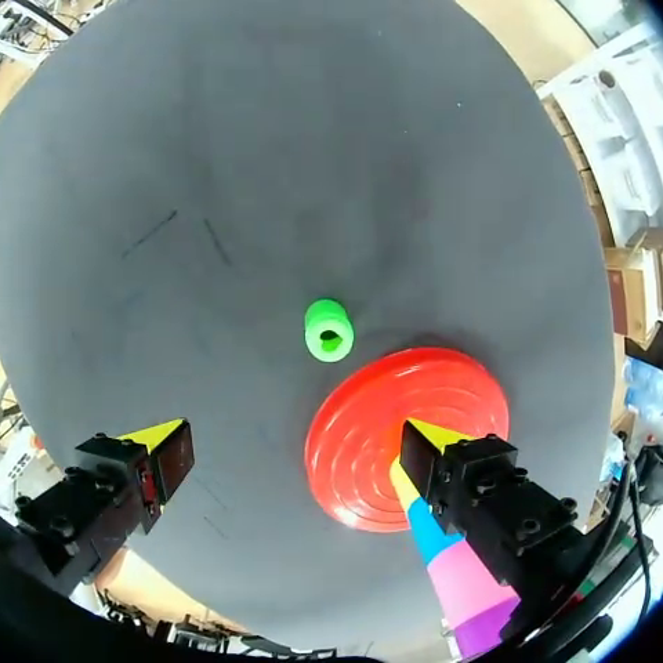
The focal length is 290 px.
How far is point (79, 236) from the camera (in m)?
0.184
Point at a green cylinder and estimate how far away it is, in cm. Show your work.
Location: (328, 325)
Opposite edges: (305, 330), (352, 330)
Apparent span = 352 - 305 = 47 px
Actual span ~ 2.3 cm
Depth = focal length * actual span / apparent span = 290 * 2.3 / 47 = 14.2 cm
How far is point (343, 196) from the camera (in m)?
0.178
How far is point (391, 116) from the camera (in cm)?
16.5
